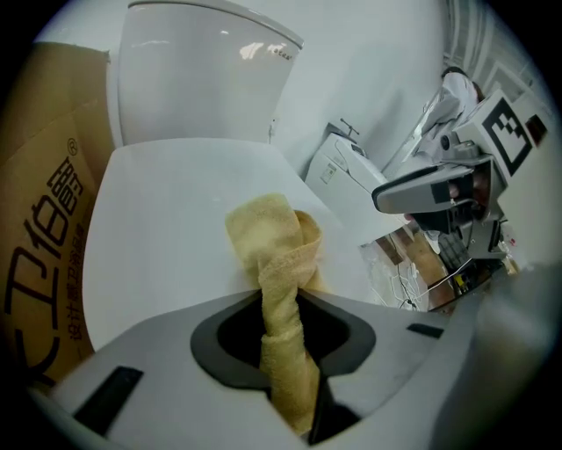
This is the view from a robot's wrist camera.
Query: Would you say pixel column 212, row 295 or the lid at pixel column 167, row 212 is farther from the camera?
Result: lid at pixel column 167, row 212
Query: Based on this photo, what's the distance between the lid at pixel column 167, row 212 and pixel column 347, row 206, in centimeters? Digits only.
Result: 73.9
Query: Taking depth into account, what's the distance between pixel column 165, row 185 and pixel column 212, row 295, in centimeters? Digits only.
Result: 15.6
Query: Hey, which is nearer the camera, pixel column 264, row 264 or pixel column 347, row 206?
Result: pixel column 264, row 264
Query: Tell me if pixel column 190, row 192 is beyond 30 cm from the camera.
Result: No.
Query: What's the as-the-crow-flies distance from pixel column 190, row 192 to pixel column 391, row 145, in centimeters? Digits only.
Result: 237.0
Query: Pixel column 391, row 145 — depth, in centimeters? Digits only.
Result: 139.5
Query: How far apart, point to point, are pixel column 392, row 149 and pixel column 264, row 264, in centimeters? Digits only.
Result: 256.4
